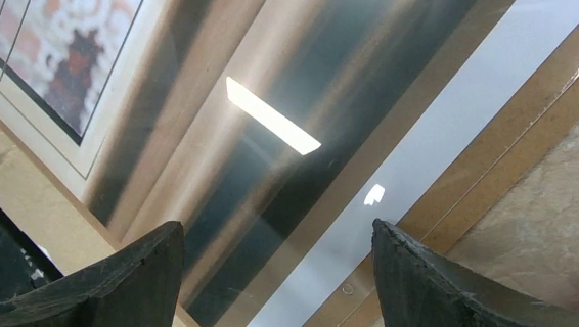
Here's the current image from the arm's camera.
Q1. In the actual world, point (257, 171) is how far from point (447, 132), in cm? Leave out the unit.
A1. 7

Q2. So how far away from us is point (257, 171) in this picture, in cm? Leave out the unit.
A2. 17

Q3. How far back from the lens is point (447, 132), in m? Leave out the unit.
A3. 0.14

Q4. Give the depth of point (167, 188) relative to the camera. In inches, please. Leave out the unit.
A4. 8

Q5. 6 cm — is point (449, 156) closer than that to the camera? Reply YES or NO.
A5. NO

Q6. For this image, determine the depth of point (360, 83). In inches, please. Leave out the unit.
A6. 6

